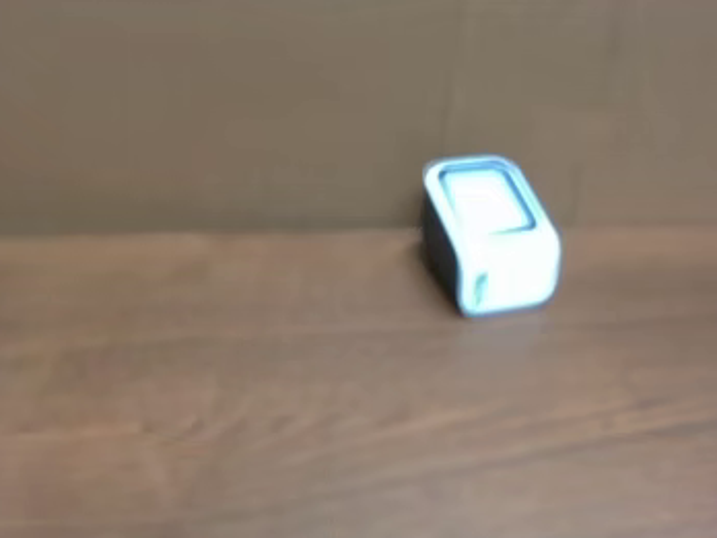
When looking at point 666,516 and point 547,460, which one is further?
point 547,460

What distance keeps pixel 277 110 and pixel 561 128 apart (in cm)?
27.0

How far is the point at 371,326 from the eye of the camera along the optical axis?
1.808 ft

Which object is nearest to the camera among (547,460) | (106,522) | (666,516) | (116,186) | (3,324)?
(106,522)

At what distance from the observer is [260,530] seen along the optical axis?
39.0 centimetres

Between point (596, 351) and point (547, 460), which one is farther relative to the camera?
point (596, 351)

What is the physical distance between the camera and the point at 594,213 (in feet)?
2.309

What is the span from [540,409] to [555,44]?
325 mm

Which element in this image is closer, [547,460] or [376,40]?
[547,460]

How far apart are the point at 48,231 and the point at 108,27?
0.714ft

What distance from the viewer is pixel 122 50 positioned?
57.1 cm

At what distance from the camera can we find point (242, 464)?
16.84 inches

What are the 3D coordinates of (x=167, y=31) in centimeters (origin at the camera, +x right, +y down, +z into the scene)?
(-16.3, -20.2, 56.6)

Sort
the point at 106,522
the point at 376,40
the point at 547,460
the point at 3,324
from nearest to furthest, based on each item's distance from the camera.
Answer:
the point at 106,522 < the point at 547,460 < the point at 3,324 < the point at 376,40

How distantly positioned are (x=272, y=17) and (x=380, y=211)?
21.4cm

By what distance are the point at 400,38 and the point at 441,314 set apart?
9.53 inches

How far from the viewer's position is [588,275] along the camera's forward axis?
0.629 metres

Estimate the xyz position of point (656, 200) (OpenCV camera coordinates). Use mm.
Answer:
(306, -70, 704)

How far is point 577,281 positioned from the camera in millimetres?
619

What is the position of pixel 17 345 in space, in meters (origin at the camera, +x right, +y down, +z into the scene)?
(-0.268, 0.060, 0.510)

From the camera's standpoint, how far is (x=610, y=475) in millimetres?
438

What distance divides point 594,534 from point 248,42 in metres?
0.460

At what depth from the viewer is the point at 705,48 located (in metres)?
0.619
